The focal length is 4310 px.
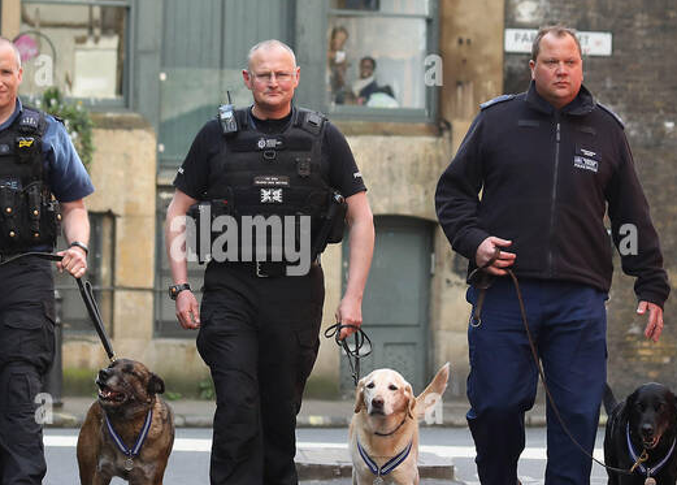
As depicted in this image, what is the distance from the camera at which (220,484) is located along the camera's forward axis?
18543 millimetres

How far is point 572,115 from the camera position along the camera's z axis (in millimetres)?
18662

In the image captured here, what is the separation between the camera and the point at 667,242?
170 feet

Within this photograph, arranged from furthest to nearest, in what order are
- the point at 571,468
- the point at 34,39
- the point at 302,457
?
the point at 34,39 > the point at 302,457 > the point at 571,468

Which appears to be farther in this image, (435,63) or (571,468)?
(435,63)

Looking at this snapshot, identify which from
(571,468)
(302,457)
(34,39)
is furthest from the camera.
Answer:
(34,39)

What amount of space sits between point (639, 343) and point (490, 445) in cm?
3330

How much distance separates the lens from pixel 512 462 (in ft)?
61.6

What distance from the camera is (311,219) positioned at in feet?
61.1

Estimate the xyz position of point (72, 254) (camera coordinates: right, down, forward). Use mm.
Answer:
(-1133, 50, 18324)

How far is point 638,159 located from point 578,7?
1.95m

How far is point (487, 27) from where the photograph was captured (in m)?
51.0

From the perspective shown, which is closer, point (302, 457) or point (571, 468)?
point (571, 468)

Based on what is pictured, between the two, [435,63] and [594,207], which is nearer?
[594,207]

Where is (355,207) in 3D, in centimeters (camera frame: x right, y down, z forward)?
(7, -15, 1885)

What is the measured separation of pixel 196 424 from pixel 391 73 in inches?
421

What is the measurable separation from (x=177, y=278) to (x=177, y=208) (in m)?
0.68

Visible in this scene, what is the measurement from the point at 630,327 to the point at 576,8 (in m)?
3.88

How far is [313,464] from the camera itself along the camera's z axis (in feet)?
92.1

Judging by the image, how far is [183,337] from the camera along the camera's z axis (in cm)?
5015

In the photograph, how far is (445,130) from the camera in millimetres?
50783

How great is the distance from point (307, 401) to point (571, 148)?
1181 inches

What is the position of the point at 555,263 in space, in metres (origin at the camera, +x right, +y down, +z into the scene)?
(0.92, 0.09, 18.37)
